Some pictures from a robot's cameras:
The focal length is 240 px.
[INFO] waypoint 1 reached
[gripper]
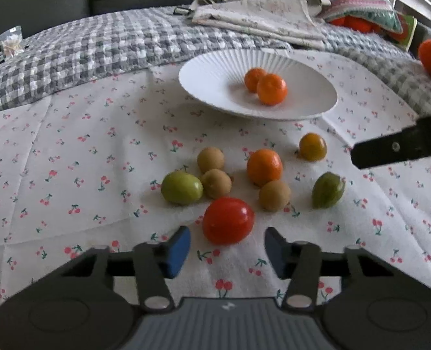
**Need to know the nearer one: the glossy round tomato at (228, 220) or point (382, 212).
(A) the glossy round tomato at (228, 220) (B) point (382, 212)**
(A) the glossy round tomato at (228, 220)

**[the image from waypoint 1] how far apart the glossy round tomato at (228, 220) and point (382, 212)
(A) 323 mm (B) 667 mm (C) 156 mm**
(C) 156 mm

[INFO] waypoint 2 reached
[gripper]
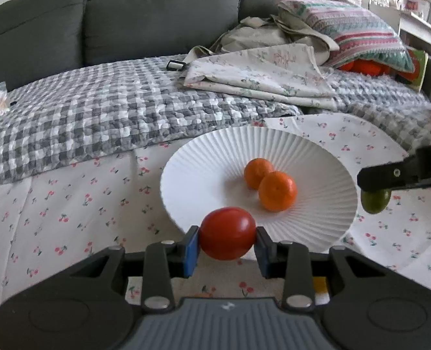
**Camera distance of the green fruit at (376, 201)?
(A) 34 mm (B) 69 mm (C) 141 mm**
(C) 141 mm

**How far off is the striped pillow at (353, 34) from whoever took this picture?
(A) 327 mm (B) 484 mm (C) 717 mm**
(B) 484 mm

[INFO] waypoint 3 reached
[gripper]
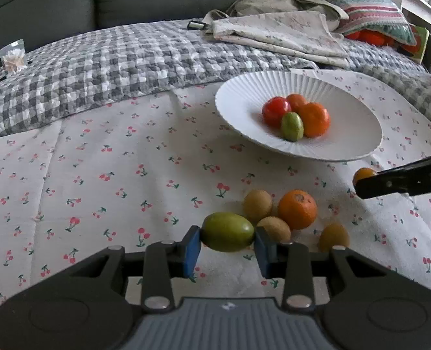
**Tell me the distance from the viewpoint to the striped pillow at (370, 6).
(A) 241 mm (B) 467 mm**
(B) 467 mm

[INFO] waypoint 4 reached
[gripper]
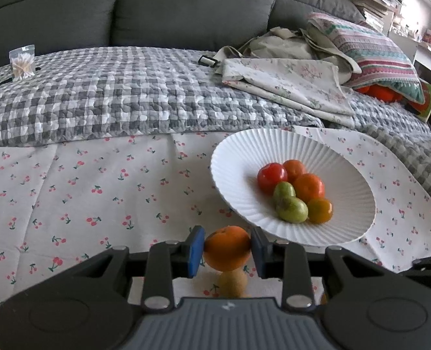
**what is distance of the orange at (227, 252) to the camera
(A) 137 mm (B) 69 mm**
(A) 137 mm

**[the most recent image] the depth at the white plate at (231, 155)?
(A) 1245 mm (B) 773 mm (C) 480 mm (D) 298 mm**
(D) 298 mm

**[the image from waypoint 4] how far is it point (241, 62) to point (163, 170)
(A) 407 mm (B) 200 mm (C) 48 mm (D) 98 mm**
(A) 407 mm

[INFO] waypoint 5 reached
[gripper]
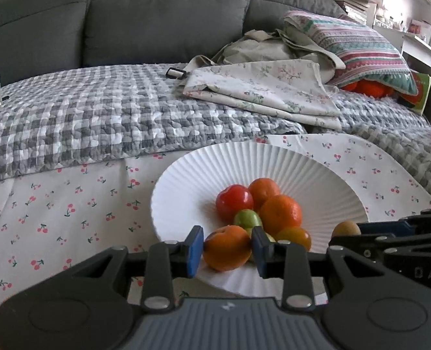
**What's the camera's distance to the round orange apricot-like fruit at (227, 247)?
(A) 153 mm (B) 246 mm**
(A) 153 mm

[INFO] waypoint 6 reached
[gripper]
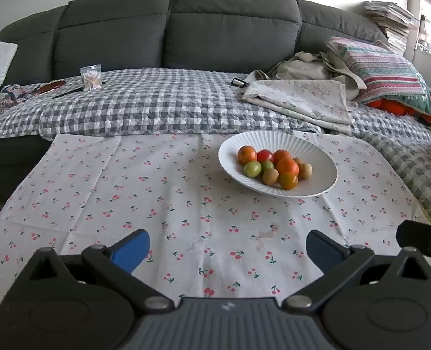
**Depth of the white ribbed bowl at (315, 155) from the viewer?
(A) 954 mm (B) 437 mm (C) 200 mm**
(B) 437 mm

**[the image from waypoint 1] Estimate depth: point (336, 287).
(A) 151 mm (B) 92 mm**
(A) 151 mm

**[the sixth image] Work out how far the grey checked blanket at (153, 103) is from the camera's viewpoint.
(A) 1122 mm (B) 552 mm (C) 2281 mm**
(B) 552 mm

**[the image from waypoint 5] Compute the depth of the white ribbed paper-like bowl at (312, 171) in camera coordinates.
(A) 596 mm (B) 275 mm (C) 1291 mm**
(B) 275 mm

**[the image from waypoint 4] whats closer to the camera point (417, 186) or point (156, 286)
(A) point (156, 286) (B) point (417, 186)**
(A) point (156, 286)

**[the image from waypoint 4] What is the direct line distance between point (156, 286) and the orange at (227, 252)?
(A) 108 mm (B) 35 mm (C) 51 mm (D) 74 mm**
(D) 74 mm

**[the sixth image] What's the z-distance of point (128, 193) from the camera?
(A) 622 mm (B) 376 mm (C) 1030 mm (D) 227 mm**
(B) 376 mm

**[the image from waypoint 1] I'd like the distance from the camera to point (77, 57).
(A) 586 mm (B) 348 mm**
(B) 348 mm

